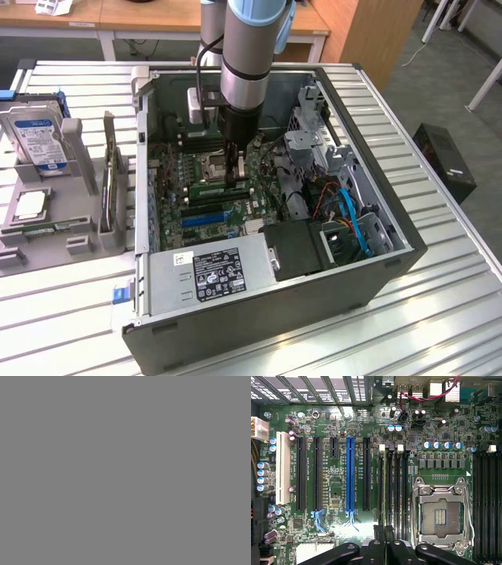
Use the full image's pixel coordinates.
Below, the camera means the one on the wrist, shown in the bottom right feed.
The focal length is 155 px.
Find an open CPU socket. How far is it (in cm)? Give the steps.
Position in the image: (441, 513)
Endpoints: (410, 516), (470, 516)
Size in the image = 470 − 410 = 60 px
True size ≈ 7.7 cm
Depth = focal length × true size ÷ size in the image = 155 × 7.7 ÷ 60 = 19.9 cm
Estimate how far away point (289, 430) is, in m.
0.195
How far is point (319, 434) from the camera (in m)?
0.197
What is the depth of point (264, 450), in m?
0.193
